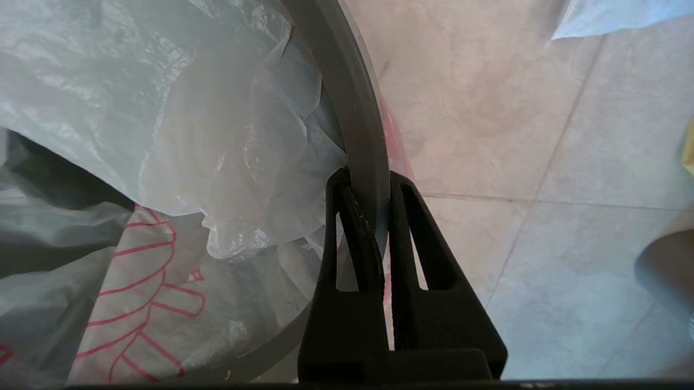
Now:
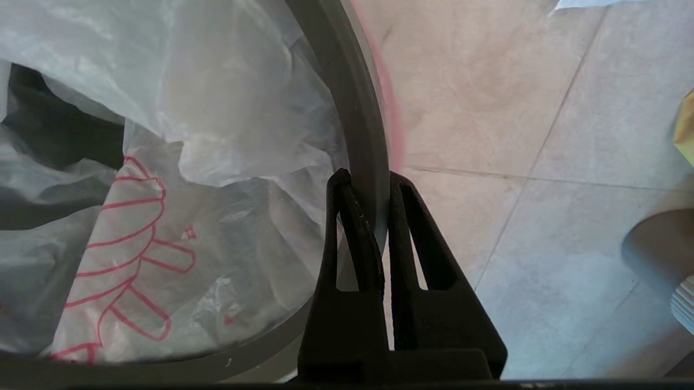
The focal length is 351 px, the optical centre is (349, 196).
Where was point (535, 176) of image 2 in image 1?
[541, 198]
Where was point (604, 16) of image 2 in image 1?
[603, 42]
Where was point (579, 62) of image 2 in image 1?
[581, 87]
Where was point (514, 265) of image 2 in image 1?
[524, 287]
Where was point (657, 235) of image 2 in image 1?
[672, 256]
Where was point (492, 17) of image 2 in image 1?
[489, 46]
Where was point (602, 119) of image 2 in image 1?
[607, 142]
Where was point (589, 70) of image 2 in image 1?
[591, 94]
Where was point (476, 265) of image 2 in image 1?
[484, 287]
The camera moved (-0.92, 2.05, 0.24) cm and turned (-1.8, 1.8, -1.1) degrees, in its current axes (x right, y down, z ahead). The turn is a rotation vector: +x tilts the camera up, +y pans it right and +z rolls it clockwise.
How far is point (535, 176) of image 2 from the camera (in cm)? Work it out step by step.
In image 1: (541, 198)
Lens distortion: small
Without the rotation = (541, 198) rotated by (1.8, -1.8, 1.1) degrees = (527, 191)
Parallax in y = 191 - 176 = 15 px
Pixels from centre = 191 - 196 = -5 px
Depth = (focal length · move down - pixels from centre · move ahead) / parallax = (351 · 2.05 - (-5) · 0.24) / 15 = (719.55 - (-1.2)) / 15 = 720.75 / 15 = 48.0 cm
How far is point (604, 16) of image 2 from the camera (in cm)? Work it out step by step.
In image 1: (603, 42)
Lens distortion: small
Without the rotation = (603, 42) rotated by (1.8, -1.8, 1.1) degrees = (593, 37)
Parallax in y = 37 - 16 = 21 px
Pixels from centre = 37 - 196 = -159 px
Depth = (focal length · move down - pixels from centre · move ahead) / parallax = (351 · 2.05 - (-159) · 0.24) / 21 = (719.55 - (-38.16)) / 21 = 757.71 / 21 = 36.1 cm
